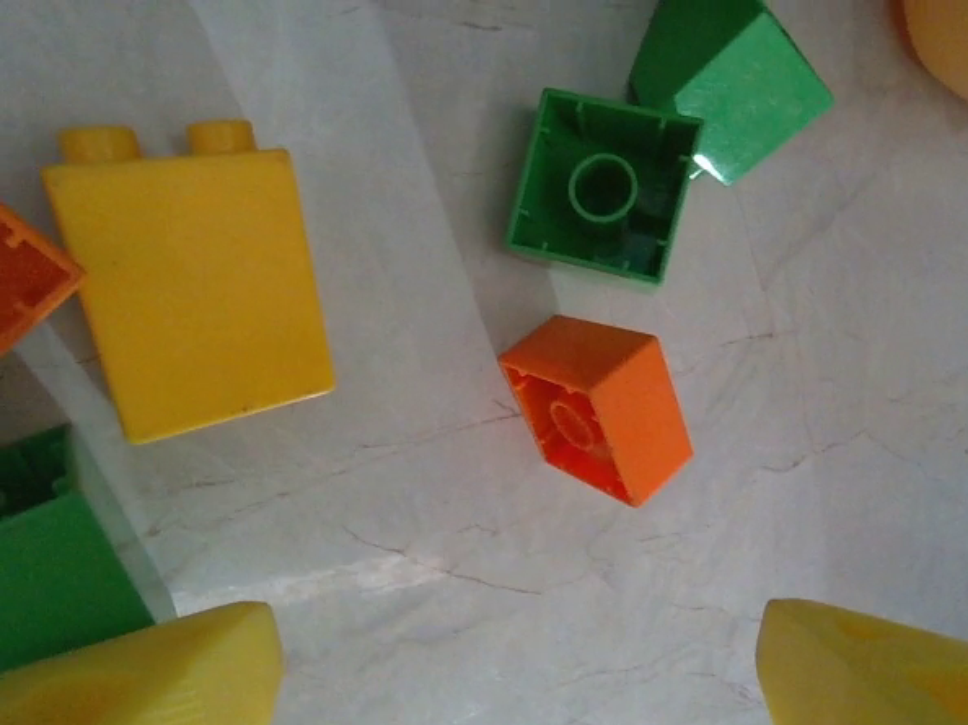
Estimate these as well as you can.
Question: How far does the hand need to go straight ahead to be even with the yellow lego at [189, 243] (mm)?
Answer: roughly 21 mm

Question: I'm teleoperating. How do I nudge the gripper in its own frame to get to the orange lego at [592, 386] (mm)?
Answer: 14 mm to the right, 22 mm up and 38 mm forward

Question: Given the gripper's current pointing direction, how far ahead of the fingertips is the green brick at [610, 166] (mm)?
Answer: roughly 63 mm

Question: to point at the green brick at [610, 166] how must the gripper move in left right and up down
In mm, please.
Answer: 19 mm to the right and 57 mm up

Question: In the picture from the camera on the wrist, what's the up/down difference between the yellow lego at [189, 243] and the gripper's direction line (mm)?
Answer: 52 mm up

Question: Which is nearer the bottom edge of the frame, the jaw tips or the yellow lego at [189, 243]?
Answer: the jaw tips

